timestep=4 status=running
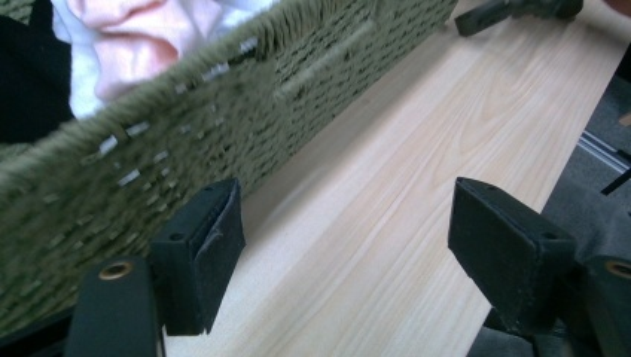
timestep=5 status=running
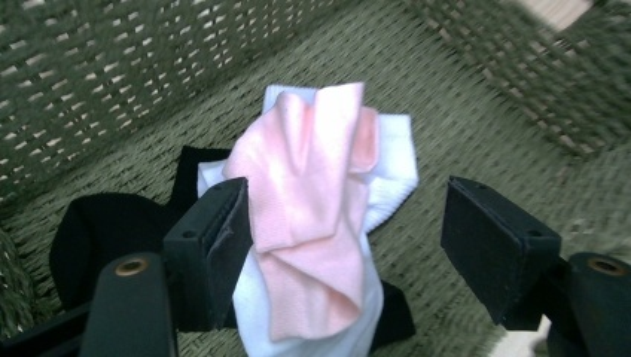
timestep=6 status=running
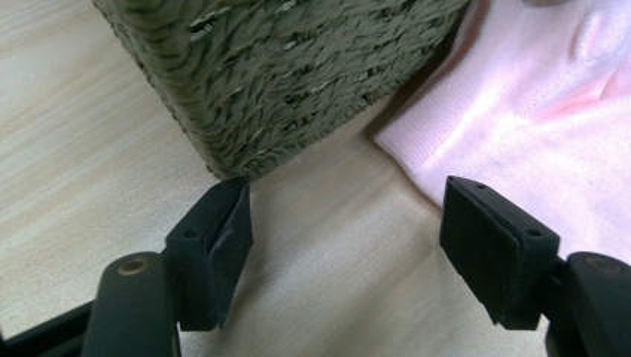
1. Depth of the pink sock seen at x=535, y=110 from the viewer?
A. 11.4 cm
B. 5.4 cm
A. 11.4 cm
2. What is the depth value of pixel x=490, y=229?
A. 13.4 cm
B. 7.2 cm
B. 7.2 cm
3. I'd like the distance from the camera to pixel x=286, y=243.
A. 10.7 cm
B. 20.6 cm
A. 10.7 cm
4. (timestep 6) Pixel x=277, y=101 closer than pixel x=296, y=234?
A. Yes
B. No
A. Yes
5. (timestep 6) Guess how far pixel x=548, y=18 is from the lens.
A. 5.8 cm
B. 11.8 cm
B. 11.8 cm
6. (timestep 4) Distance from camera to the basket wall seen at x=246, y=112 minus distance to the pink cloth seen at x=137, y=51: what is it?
-3.1 cm
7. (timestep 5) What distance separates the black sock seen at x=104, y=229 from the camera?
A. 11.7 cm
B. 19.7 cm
B. 19.7 cm
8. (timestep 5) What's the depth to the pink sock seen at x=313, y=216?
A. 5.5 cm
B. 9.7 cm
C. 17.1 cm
C. 17.1 cm
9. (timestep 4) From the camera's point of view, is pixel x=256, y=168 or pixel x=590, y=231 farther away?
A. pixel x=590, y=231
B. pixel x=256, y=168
A. pixel x=590, y=231
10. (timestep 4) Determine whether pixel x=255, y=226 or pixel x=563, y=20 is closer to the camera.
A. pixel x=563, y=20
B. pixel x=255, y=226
B. pixel x=255, y=226
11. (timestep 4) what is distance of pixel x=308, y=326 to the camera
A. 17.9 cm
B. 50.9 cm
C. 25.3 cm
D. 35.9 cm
A. 17.9 cm
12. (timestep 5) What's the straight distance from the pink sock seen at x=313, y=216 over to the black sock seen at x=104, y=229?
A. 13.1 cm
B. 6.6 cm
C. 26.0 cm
A. 13.1 cm
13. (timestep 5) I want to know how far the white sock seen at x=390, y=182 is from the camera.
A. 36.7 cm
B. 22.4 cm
B. 22.4 cm
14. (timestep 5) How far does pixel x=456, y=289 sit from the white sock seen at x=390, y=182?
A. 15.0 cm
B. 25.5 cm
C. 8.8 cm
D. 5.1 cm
C. 8.8 cm
